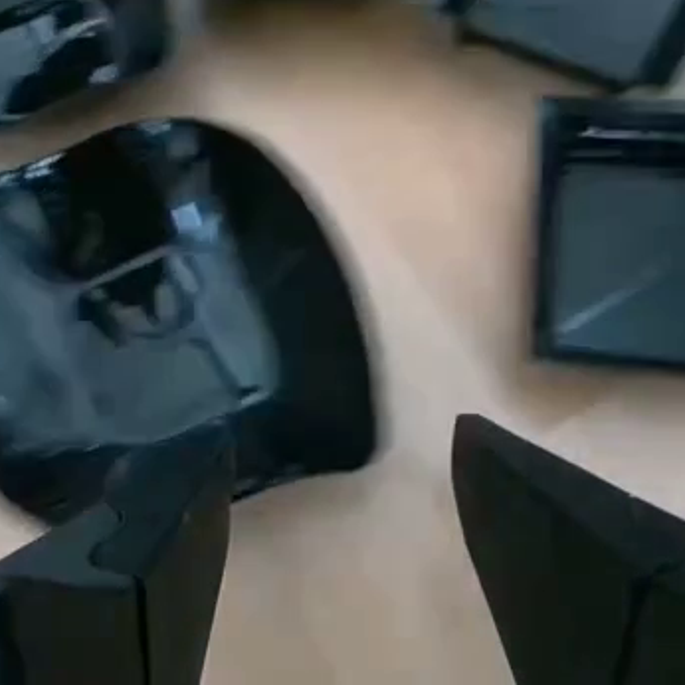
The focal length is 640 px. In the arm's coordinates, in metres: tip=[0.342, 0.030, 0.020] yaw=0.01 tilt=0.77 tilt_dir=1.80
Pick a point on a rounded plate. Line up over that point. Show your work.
Rounded plate: at (143, 311)
Where the gripper would land: (345, 454)
Error right in the image: about -0.039 m
Error up in the image: about 0.029 m
Image right, in the arm's axes = (cos(yaw), sin(yaw)) = (cos(0.01), sin(0.01)) = (1.000, 0.010)
Image up, in the arm's axes = (-sin(yaw), cos(yaw)) = (-0.010, 1.000)
Move = error right * image right + error up * image up = -0.039 * (1.000, 0.010) + 0.029 * (-0.010, 1.000) = (-0.039, 0.029) m
Target = tip + move = (0.342, 0.030) + (-0.039, 0.029) = (0.303, 0.059) m
Distance to move = sqrt((-0.039)^2 + 0.029^2) = 0.049 m
Lined up before the move (within 0.02 m)? 0.049 >= 0.02, so no
